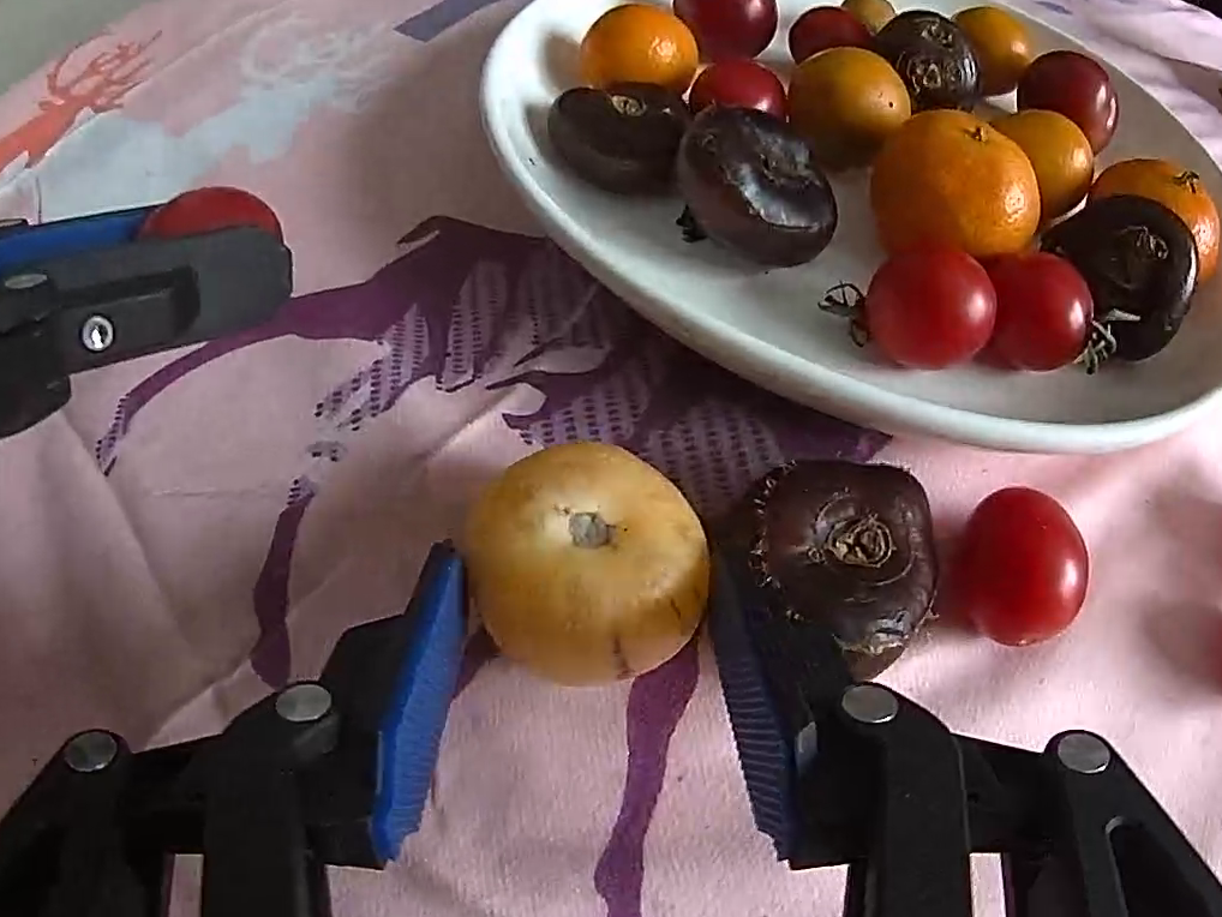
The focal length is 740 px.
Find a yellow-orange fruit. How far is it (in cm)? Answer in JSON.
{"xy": [586, 558], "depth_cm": 11.1}
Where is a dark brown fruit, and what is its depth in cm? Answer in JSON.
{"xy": [844, 546], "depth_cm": 12.5}
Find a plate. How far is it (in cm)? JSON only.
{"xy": [706, 330], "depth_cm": 13.5}
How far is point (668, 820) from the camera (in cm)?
11.2
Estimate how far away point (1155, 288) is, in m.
0.14
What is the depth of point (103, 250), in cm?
9.5
